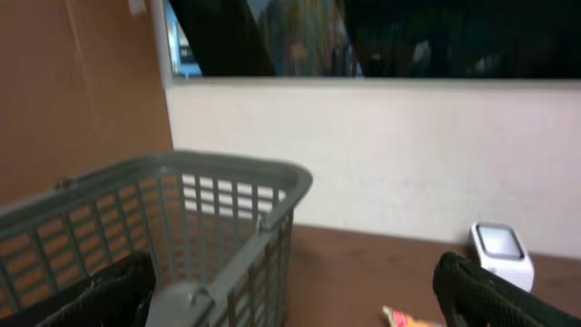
### Which is nearer to us in this shot, the spot at (100,219) or the white scanner @ (500,252)?
The spot at (100,219), it seems.

### What's the z-distance of the spot at (474,19) from the camera?
It's 23.6 in away.

### Judging from the image, how far is the white scanner @ (500,252) from the spot at (100,219)?
Close to 27.1 in.

### what is distance of the spot at (432,238) to the camera
28.6 in or so.

### How far is the spot at (510,238) from the spot at (432,238)?
It comes to 6.7 in.

### What's the camera's distance to the spot at (566,267)?
It's about 24.5 in away.

### Order the spot at (356,66) and the spot at (47,312) by distance to the camera: which is closest?
Looks like the spot at (47,312).

### What distance is the spot at (510,238) from the camera at?
23.1 in from the camera.

